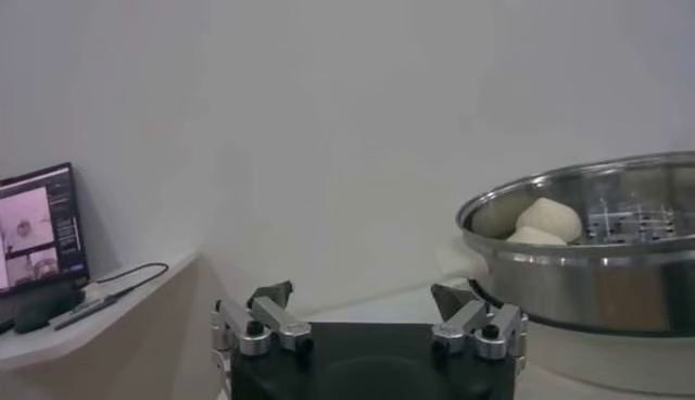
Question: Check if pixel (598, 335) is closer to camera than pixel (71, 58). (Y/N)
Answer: Y

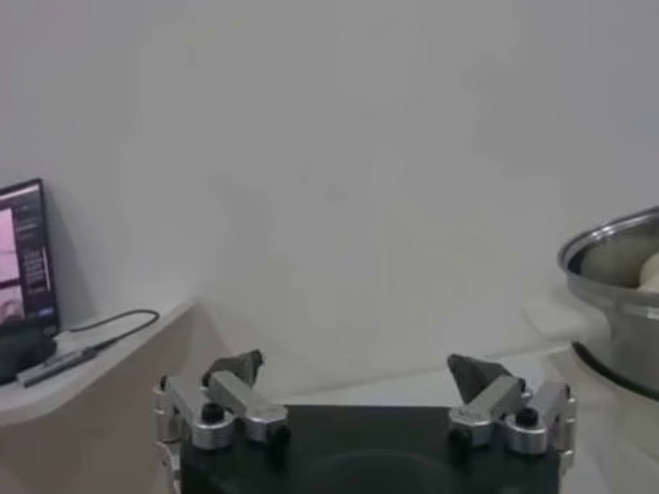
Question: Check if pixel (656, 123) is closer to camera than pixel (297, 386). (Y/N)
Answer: Y

